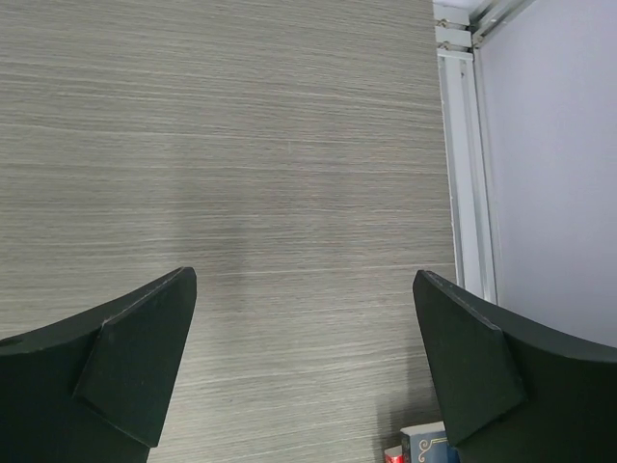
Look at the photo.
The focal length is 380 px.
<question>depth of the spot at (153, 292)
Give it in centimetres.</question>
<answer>11 centimetres</answer>
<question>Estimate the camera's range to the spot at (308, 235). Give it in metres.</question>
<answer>0.36 metres</answer>
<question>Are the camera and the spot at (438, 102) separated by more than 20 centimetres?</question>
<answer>Yep</answer>
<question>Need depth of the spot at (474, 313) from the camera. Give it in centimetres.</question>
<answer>10 centimetres</answer>
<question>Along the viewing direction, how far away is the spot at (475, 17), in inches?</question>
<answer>19 inches</answer>
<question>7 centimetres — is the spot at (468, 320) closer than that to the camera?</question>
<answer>Nope</answer>
